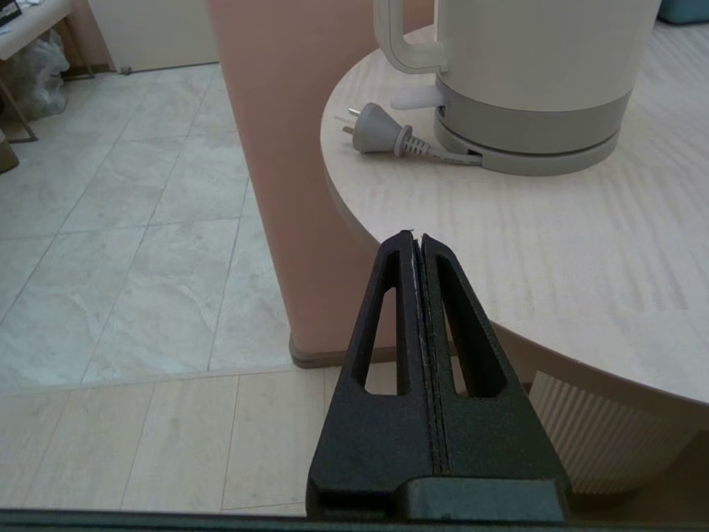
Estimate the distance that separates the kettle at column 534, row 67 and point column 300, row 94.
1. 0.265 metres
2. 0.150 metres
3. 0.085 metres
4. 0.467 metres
4.
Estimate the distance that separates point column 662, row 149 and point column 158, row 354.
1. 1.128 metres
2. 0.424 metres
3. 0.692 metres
1.
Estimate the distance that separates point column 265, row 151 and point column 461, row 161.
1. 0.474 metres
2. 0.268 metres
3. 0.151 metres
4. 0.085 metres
1.
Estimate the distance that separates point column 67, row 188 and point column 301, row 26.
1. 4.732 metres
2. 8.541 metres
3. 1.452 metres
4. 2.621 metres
3.
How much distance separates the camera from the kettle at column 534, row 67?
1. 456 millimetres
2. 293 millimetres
2.
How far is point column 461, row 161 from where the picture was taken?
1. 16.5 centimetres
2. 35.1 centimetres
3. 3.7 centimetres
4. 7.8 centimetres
2.
